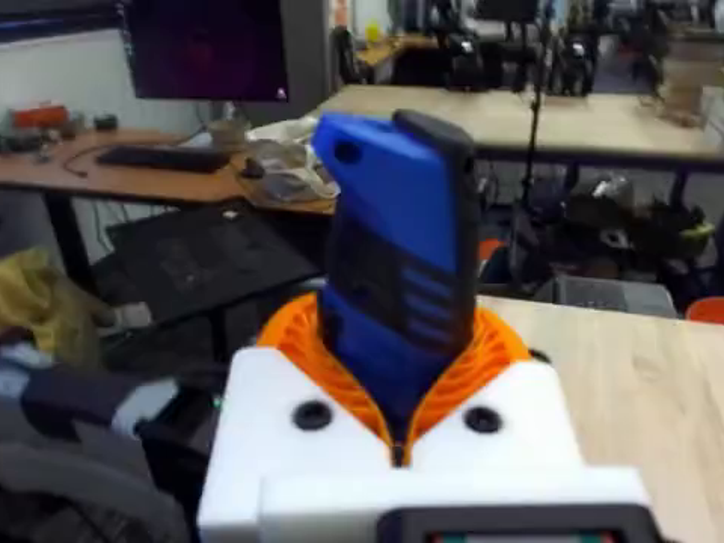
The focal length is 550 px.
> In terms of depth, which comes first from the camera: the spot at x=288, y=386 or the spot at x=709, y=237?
spot at x=288, y=386
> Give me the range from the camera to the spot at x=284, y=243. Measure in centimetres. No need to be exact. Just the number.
101
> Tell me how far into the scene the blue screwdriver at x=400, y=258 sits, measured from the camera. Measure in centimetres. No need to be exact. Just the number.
16
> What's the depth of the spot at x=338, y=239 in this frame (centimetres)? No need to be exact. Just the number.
17
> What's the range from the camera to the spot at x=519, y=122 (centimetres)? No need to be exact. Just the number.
209
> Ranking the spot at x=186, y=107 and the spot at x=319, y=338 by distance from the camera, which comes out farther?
spot at x=186, y=107
